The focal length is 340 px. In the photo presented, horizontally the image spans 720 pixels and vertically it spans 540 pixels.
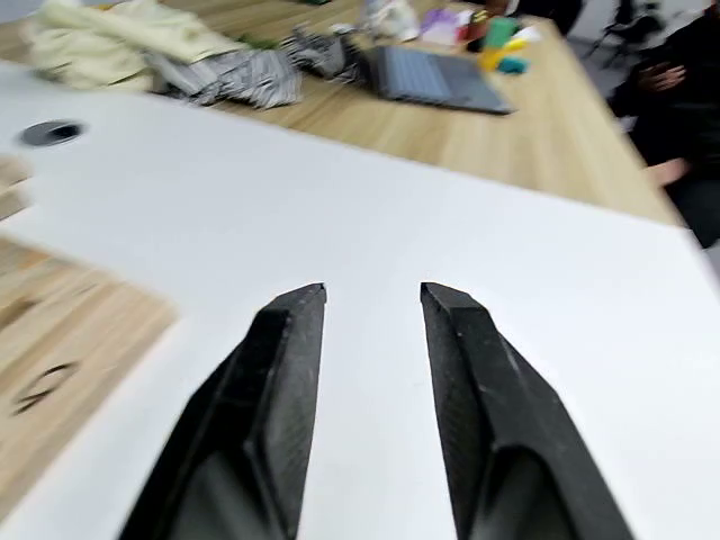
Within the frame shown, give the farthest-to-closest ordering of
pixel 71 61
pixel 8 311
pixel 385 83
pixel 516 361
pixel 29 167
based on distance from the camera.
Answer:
pixel 385 83, pixel 71 61, pixel 29 167, pixel 8 311, pixel 516 361

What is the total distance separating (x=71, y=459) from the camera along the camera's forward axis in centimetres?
16.1

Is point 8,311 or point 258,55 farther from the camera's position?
point 258,55

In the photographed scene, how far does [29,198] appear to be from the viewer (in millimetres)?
283

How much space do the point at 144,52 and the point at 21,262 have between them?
383mm

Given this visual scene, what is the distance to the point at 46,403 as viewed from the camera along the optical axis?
159 mm

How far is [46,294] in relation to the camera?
7.74 inches

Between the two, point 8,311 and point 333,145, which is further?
point 333,145

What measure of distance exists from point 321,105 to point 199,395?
554 mm

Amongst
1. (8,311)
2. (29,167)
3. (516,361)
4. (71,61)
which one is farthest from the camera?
(71,61)

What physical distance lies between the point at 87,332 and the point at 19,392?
0.122ft

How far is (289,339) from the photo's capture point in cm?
6.8

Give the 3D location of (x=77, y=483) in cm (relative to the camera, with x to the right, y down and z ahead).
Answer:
(-13.4, 9.3, 15.6)

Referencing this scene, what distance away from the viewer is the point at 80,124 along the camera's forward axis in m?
0.380

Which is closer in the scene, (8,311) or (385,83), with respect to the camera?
(8,311)

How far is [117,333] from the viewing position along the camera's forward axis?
7.33 inches

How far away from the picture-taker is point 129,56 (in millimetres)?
442

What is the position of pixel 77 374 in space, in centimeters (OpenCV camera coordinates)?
(-14.4, 4.7, 16.9)

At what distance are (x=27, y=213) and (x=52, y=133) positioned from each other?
0.148 m

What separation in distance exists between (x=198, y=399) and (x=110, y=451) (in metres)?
0.156

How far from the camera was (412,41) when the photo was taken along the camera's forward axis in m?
0.876

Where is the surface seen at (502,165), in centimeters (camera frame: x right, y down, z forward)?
(18.2, -15.5, 46.6)

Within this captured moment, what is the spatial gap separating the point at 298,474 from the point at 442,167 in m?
0.434
